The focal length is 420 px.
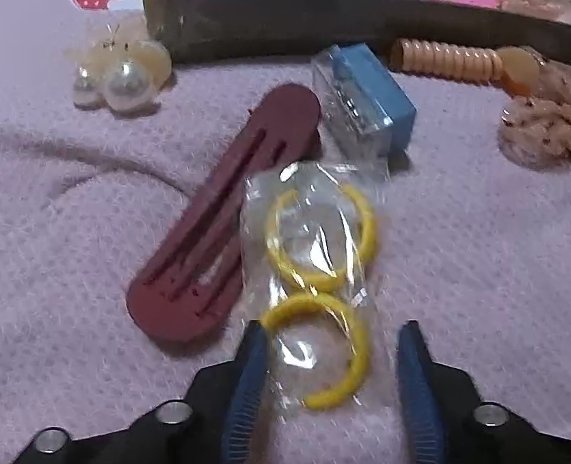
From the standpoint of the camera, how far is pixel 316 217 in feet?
0.399

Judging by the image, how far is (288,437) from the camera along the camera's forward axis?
0.113 m

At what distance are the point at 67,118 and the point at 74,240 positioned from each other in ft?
0.198

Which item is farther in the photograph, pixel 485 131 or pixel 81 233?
pixel 485 131

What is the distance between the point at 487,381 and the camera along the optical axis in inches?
4.91

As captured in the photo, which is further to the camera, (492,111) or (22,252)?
(492,111)

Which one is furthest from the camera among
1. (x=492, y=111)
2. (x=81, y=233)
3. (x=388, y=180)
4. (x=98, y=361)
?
(x=492, y=111)

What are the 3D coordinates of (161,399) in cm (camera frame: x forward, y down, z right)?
(11.5, 4.9, -3.8)

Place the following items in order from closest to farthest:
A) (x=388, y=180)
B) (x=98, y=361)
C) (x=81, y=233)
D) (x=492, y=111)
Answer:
(x=98, y=361) < (x=81, y=233) < (x=388, y=180) < (x=492, y=111)

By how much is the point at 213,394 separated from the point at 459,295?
97mm

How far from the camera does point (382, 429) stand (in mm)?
116

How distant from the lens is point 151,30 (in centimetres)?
16.8

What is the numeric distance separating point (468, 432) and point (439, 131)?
0.457 feet

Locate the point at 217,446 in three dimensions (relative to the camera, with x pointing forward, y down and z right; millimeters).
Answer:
(68, 38, -13)

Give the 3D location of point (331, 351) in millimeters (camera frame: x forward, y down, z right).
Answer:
(112, 33, 12)

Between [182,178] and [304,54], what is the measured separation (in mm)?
90

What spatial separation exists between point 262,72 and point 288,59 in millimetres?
16

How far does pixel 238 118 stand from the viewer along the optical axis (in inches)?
6.65

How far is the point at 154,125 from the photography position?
0.538 feet

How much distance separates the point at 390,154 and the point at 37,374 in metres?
0.152

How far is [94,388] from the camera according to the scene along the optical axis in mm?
115

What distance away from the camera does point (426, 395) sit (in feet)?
0.274
